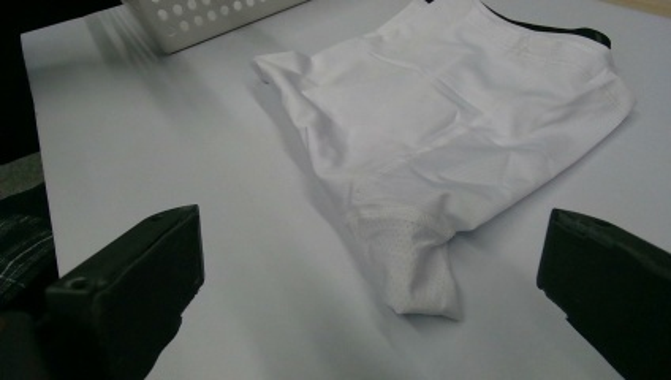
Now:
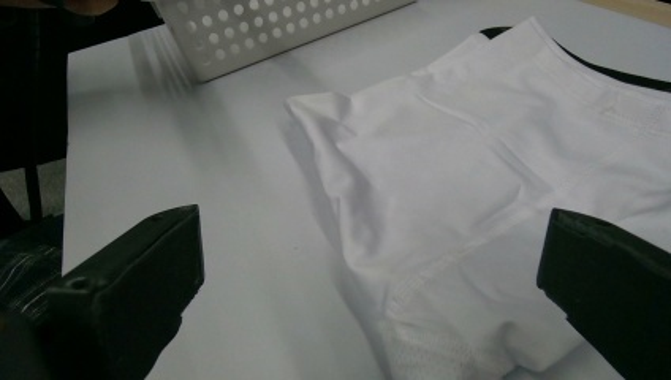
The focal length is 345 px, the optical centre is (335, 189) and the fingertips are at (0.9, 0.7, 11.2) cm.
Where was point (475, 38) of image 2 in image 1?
[416, 4]
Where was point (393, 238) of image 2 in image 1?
[354, 155]
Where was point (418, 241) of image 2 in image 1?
[375, 154]
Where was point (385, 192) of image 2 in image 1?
[345, 126]
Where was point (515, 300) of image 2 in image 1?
[453, 182]
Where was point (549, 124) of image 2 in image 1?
[479, 66]
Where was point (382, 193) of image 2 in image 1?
[343, 127]
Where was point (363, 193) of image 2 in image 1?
[326, 125]
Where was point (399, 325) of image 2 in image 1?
[363, 208]
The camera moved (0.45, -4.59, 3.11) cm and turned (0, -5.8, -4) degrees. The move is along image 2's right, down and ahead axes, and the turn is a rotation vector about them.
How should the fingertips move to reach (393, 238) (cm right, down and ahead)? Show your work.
Match in image 1: (354, 155)
Lens distortion: small
Corrected for the turn = (354, 155) rotated by (0, 5.8, 4) degrees = (392, 157)
Shift in y = 157 - 238 = -81 px
Pixels from centre = 157 - 189 = -32 px
Depth = (focal length * move down - pixels from centre * move ahead) / shift = (345 * (-4.59) - (-32) * 3.11) / (-81) = (-1583.55 - (-99.52)) / (-81) = -1484.03 / (-81) = 18.3 cm
Right of the camera = (x - centre x) * depth / focal length = (393 - 335) * 18.3 / 345 = 3.1 cm
Down from the camera = (y - centre y) * depth / focal length = (238 - 189) * 18.3 / 345 = 2.6 cm
Offset = (right, down, depth) - fingertips = (3.1, 2.6, 18.3) - (0.9, 0.7, 11.2) = (2.2, 1.9, 7.1) cm
Between the fingers? no
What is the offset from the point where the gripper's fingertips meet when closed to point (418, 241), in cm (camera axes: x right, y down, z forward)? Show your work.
Match in image 1: (375, 154)
Lens distortion: small
Corrected for the turn = (375, 154) rotated by (0, 5.8, 4) degrees = (413, 158)
Shift in y = 158 - 241 = -83 px
Pixels from centre = 158 - 189 = -31 px
Depth = (focal length * move down - pixels from centre * move ahead) / shift = (345 * (-4.59) - (-31) * 3.11) / (-83) = (-1583.55 - (-96.41)) / (-83) = -1487.14 / (-83) = 17.9 cm
Right of the camera = (x - centre x) * depth / focal length = (418 - 335) * 17.9 / 345 = 4.3 cm
Down from the camera = (y - centre y) * depth / focal length = (241 - 189) * 17.9 / 345 = 2.7 cm
Offset = (right, down, depth) - fingertips = (4.3, 2.7, 17.9) - (0.9, 0.7, 11.2) = (3.4, 2.0, 6.7) cm
Between the fingers? no
